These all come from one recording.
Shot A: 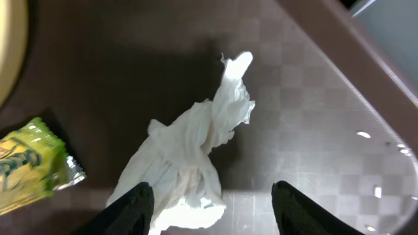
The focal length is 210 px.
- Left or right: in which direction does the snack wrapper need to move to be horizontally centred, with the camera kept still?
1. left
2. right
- 2. right
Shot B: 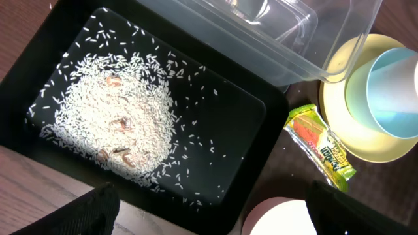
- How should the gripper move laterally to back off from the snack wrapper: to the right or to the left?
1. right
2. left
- 2. left
